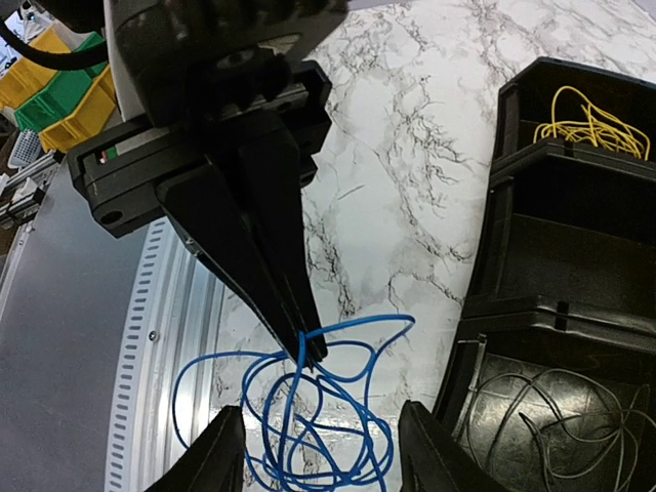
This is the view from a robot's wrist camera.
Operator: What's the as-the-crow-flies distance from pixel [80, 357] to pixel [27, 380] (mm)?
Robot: 139 mm
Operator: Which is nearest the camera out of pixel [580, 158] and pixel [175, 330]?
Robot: Pixel [580, 158]
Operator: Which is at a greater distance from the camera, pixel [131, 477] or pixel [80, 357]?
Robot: Pixel [80, 357]
